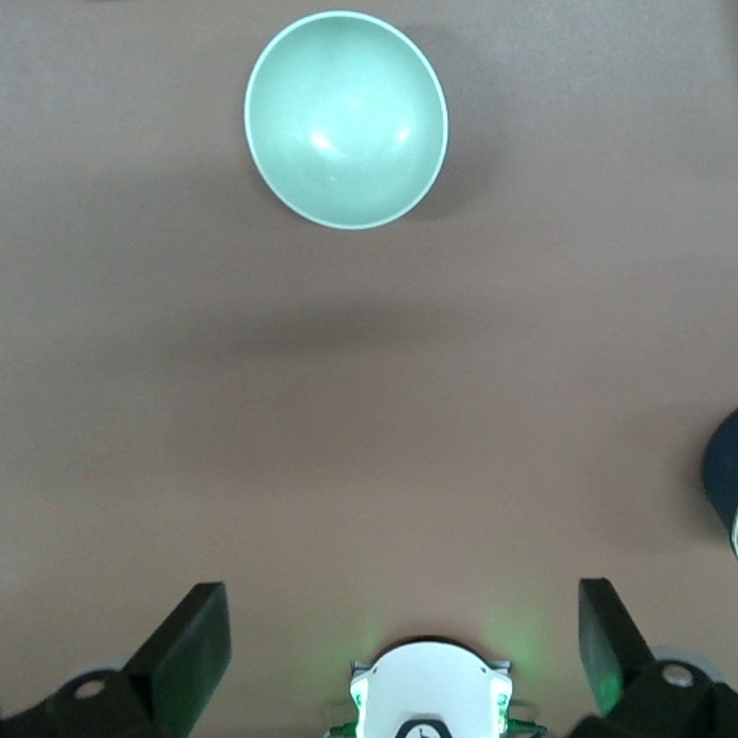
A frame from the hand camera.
- fingertip approach offset of the green bowl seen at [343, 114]: 0.29 m.
- Wrist image vertical direction from the gripper axis for the green bowl: Up.
- the green bowl lateral side relative to the gripper: Left.
